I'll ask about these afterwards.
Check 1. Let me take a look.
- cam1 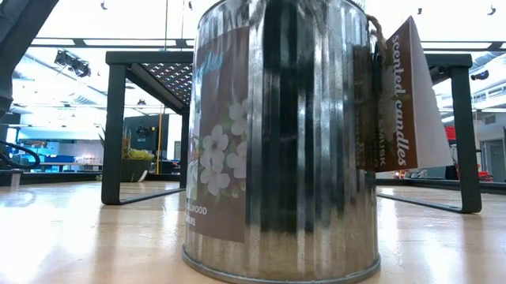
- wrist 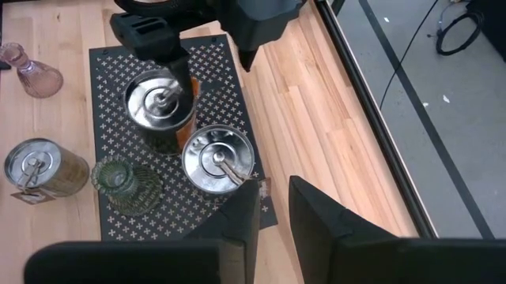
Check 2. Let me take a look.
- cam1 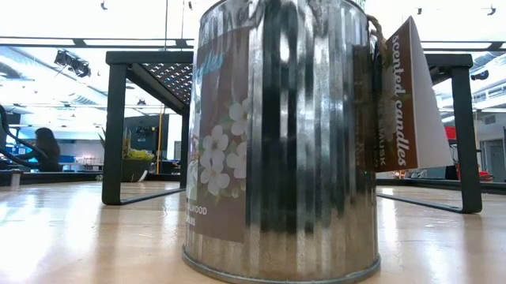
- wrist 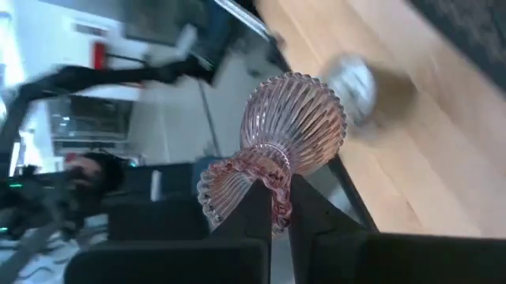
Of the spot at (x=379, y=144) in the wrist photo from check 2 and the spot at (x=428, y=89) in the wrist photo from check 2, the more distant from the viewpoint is the spot at (x=379, y=144) in the wrist photo from check 2.
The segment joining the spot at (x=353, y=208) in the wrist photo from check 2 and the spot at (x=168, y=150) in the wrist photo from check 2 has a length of 414.7cm.
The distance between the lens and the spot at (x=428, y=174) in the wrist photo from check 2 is 29.8cm.
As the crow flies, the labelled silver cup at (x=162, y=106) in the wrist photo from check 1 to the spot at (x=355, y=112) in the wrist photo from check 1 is 45.1cm.
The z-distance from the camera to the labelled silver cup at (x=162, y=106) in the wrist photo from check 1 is 27.4cm.
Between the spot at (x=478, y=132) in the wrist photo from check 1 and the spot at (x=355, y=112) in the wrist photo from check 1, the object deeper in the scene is the spot at (x=478, y=132) in the wrist photo from check 1.
